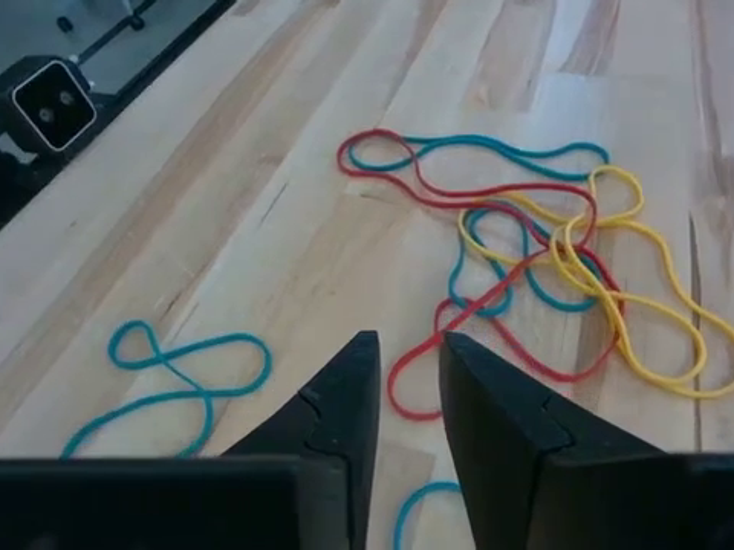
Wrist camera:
In this picture, how far from the camera is point (676, 344) (cm)? Just the number.
20
In this picture, how far from the camera is point (662, 339) (cm)? Just the number.
20
In this picture, how far from the camera is point (454, 249) (cm)? Just the number.
24
In this picture, how far from the camera is point (35, 346) (cm)? Just the number.
24
In this picture, how far from the camera is point (100, 234) (cm)? Just the number.
28
In this picture, how far from the camera is point (647, 266) (cm)? Just the number.
22
Work out how far point (253, 153) is from the camera's viewpoint. Give it in cm. Just the number.
31
If I drew a straight line from point (662, 339) to point (253, 153), how long would it be (cm)? Just the number.
24
